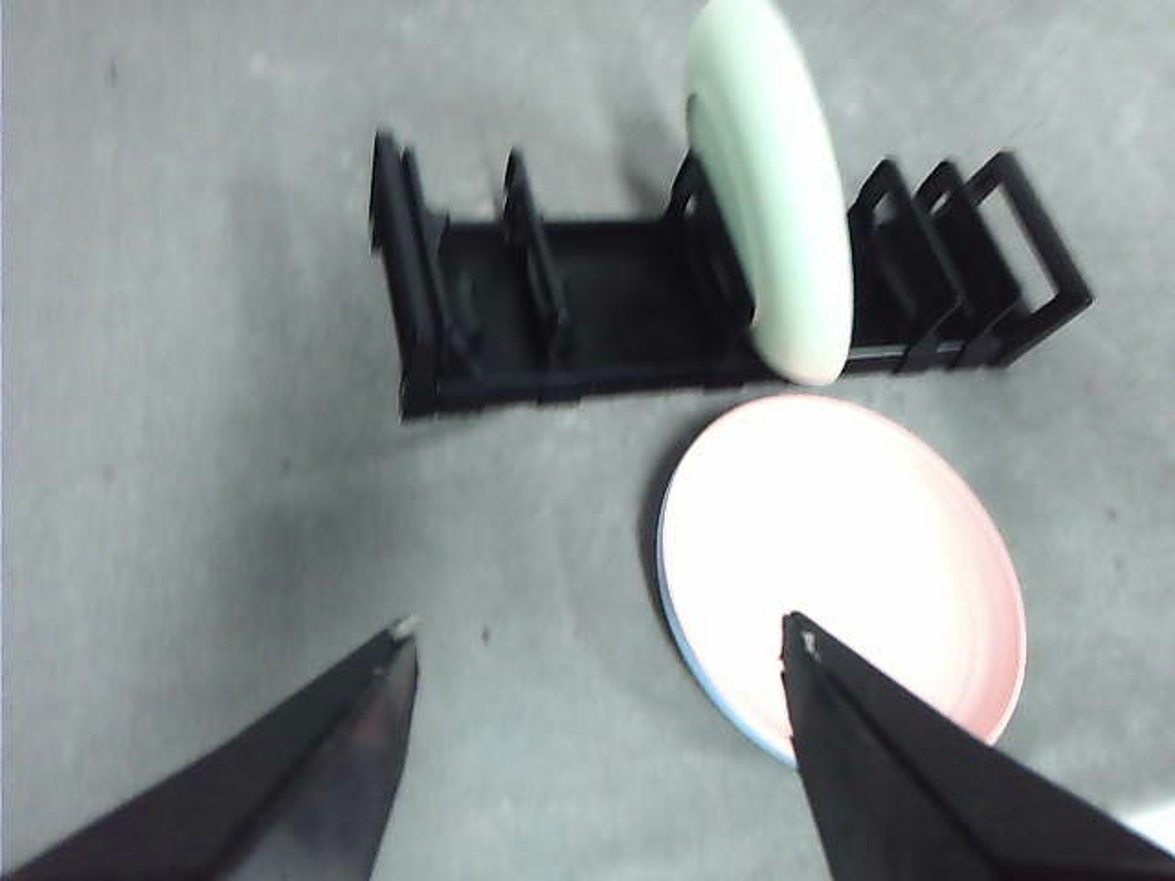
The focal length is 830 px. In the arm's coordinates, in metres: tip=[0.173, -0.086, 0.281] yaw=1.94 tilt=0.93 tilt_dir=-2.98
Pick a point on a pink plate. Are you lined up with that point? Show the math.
Pink plate: at (845, 560)
Spot straight below the gripper: (433, 839)
Error right in the image ~ 0.206 m
Error up in the image ~ 0.141 m
Image right, in the arm's axes = (cos(yaw), sin(yaw)) = (cos(1.94), sin(1.94)) = (-0.361, 0.933)
Image up, in the arm's axes = (-sin(yaw), cos(yaw)) = (-0.933, -0.361)
Move = error right * image right + error up * image up = 0.206 * (-0.361, 0.933) + 0.141 * (-0.933, -0.361) = (-0.206, 0.141) m
New position = tip + move = (0.173, -0.086) + (-0.206, 0.141) = (-0.033, 0.055) m
Distance to move = sqrt((-0.206)**2 + 0.141**2) = 0.250 m
Lined up (within 0.02 m)? 0.250 >= 0.02, so no
